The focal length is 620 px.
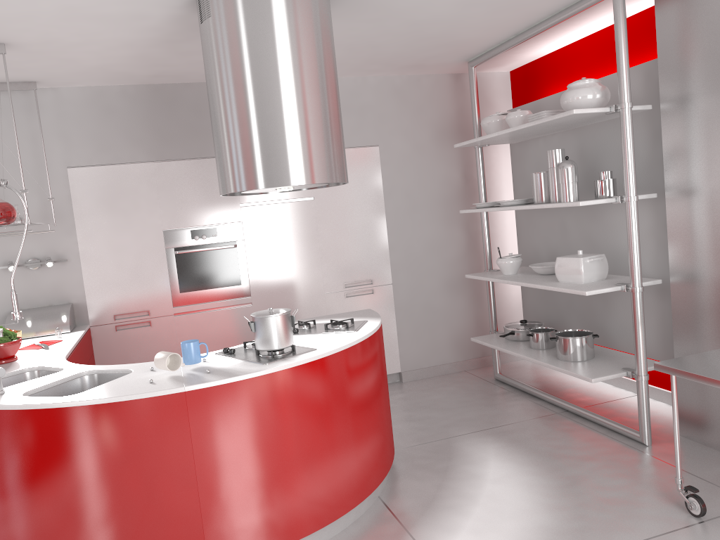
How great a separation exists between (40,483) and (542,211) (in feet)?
12.4

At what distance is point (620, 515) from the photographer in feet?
9.41

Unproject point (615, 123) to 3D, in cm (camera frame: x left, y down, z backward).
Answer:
(-162, -93, -396)

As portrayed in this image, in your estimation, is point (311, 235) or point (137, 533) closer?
point (137, 533)

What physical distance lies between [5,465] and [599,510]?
2.62 metres

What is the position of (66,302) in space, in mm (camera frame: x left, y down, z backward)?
(2141, 238, -4547)

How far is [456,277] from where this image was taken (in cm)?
550

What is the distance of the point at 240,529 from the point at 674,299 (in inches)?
105

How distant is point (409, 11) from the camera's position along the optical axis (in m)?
3.54

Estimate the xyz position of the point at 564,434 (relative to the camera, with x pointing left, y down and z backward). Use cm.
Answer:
(-127, 102, -389)

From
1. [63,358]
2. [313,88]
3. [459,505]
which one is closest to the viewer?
[313,88]

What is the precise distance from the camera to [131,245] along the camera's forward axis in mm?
4661

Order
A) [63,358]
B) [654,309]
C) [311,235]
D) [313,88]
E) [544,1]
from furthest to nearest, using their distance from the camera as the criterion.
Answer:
[311,235]
[654,309]
[544,1]
[63,358]
[313,88]

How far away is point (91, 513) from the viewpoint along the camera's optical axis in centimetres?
249

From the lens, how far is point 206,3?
2849 mm

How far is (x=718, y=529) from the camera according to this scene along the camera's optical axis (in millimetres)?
2666

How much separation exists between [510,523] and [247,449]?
1271 mm

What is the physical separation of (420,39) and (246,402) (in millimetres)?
2760

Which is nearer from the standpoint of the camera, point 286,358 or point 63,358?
point 286,358

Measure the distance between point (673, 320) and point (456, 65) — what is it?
2.65 metres

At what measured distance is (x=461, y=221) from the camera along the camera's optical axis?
549 centimetres

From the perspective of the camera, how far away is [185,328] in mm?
4816
